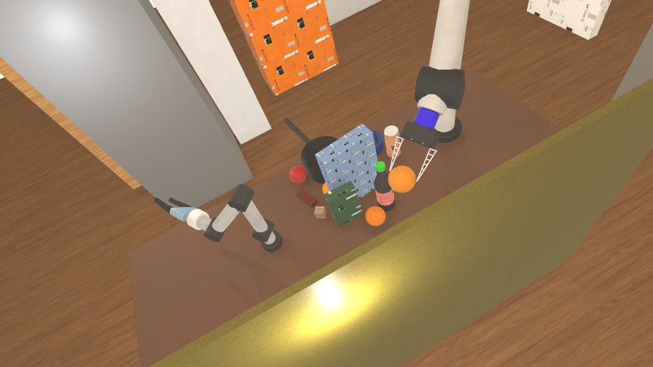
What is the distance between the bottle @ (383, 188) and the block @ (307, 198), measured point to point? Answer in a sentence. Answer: I get 0.33 m.
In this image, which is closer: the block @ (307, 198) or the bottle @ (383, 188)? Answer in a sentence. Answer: The bottle is closest.
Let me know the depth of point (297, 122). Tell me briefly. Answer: Close to 2.72 m.
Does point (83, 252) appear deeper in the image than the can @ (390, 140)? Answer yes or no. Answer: Yes
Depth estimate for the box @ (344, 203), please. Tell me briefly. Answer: Around 1.19 m.
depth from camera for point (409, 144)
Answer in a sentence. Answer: The camera is 1.42 m from point (409, 144).
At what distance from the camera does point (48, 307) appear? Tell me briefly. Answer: 2.23 m.
